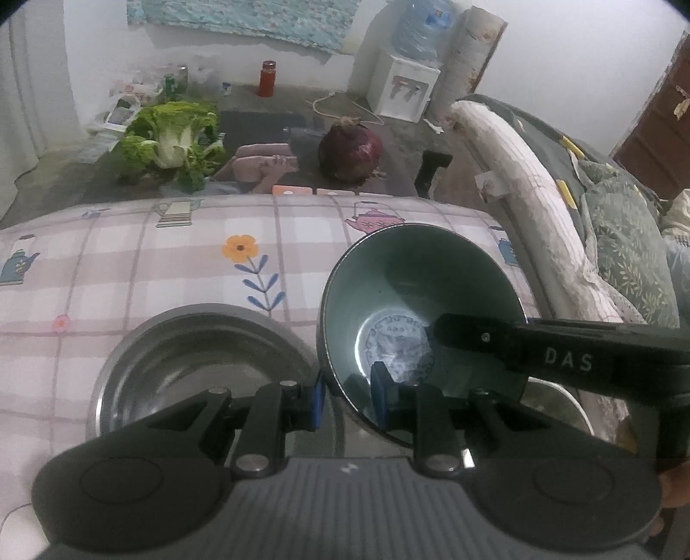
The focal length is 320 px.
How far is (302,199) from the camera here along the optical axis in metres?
0.378

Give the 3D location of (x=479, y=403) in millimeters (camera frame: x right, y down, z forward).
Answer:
(39, 32, 85)

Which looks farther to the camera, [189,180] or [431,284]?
[189,180]

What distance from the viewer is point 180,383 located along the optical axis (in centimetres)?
20.9

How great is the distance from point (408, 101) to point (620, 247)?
4.979 feet

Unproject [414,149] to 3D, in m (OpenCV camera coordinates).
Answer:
(0.322, -0.704, 1.424)

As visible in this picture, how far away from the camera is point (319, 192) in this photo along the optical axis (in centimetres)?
45.4

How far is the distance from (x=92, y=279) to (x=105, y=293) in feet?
0.091

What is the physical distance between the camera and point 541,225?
39.1cm

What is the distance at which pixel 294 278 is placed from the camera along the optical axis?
0.989 ft

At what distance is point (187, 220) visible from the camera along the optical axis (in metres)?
0.309

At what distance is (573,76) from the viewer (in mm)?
1383

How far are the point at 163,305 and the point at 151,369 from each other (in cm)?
7.7

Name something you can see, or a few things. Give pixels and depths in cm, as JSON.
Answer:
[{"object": "steel bowl", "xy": [203, 362], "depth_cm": 22.0}, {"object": "red bottle", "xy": [268, 78], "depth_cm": 135.7}, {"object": "pale green ceramic bowl", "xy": [414, 302], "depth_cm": 19.7}, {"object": "red onion", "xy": [350, 151], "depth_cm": 42.2}, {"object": "bed", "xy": [604, 216], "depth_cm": 39.9}, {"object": "cabbage", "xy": [173, 142], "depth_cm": 37.4}]

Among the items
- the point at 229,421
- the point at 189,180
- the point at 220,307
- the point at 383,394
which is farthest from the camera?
the point at 189,180

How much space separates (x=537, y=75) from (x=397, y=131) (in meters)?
1.098

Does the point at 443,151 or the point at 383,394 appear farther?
the point at 443,151

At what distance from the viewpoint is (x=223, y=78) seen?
4.578ft
